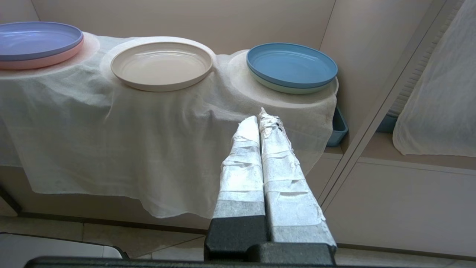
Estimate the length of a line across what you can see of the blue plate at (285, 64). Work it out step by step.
Physical size ≈ 18.9 cm
Opposite edges: (247, 60), (337, 70)
Apparent size = √((337 − 247)² + (70 − 60)²) = 91 px
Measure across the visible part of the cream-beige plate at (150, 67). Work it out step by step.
Physical size ≈ 19.5 cm
Opposite edges: (111, 67), (211, 67)
Apparent size = 211 − 111 = 100 px
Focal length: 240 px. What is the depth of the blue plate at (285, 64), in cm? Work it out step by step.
Depth = focal length × physical size ÷ apparent size = 240 × 18.9 ÷ 91 = 49.8 cm
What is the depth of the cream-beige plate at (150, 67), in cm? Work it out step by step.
Depth = focal length × physical size ÷ apparent size = 240 × 19.5 ÷ 100 = 46.8 cm
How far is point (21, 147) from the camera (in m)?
0.46
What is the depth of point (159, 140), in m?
0.46
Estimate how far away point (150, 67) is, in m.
0.49
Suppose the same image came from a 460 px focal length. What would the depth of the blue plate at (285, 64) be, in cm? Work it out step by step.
Depth = focal length × physical size ÷ apparent size = 460 × 18.9 ÷ 91 = 95.5 cm
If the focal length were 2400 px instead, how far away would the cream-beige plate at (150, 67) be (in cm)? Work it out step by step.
Depth = focal length × physical size ÷ apparent size = 2400 × 19.5 ÷ 100 = 468.0 cm
